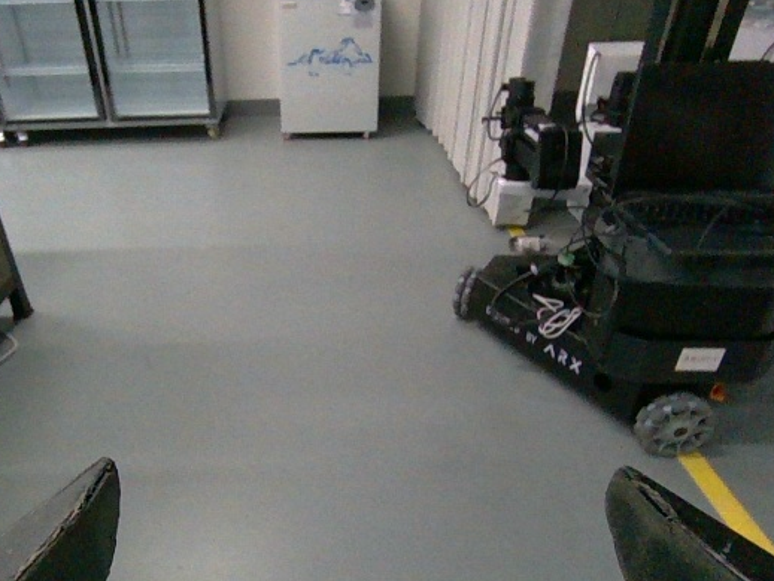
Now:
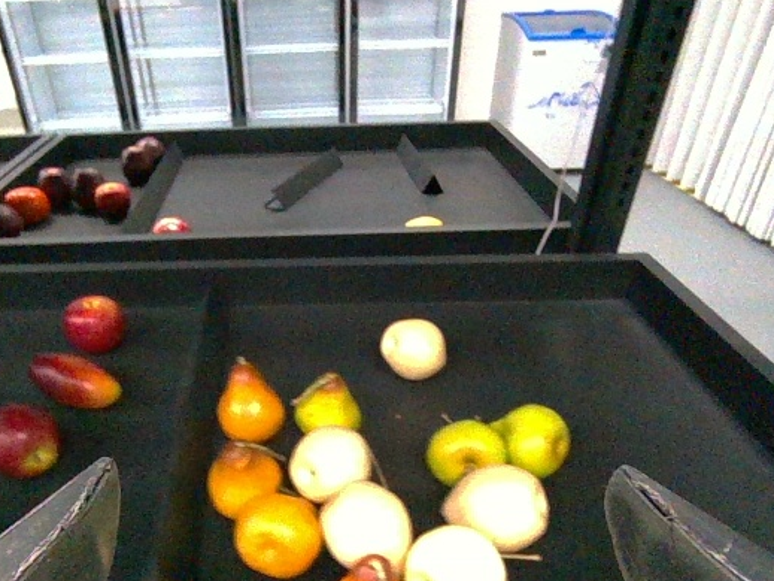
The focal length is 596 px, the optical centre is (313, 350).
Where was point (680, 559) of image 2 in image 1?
on the gripper
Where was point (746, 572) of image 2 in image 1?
on the gripper
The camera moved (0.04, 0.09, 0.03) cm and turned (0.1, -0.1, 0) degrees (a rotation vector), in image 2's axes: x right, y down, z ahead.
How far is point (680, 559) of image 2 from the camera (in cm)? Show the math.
In image 1: it moves with the camera, so can't triangulate
Depth by eye ≈ 8.1 cm
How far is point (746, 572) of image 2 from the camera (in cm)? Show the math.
In image 1: it moves with the camera, so can't triangulate
Depth by eye ≈ 7.2 cm
